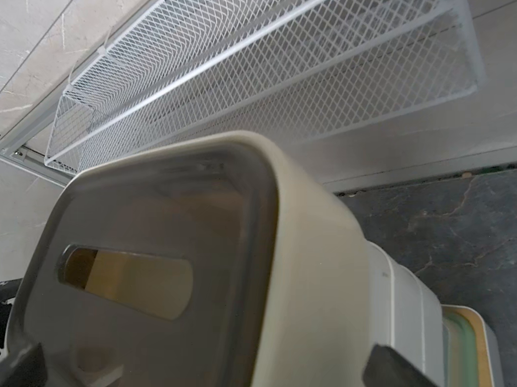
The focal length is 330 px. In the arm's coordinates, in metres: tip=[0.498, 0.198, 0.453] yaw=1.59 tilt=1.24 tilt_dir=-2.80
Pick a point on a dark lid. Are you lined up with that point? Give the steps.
Dark lid: at (166, 354)
Spot straight below the gripper: (214, 360)
Error right in the picture ≈ -0.023 m
Error up in the picture ≈ 0.004 m
Picture right, in the arm's axes = (cos(yaw), sin(yaw)) = (cos(1.59), sin(1.59)) = (-0.019, 1.000)
Picture up, in the arm's axes = (-sin(yaw), cos(yaw)) = (-1.000, -0.019)
Move = error right · picture right + error up · picture up = -0.023 · (-0.019, 1.000) + 0.004 · (-1.000, -0.019) = (-0.004, -0.023) m
Goal = tip + move = (0.498, 0.198) + (-0.004, -0.023) = (0.494, 0.175) m
Length of the move = √((-0.004)² + (-0.023)²) = 0.023 m
Lined up (within 0.02 m)? 0.023 ≥ 0.02, so no
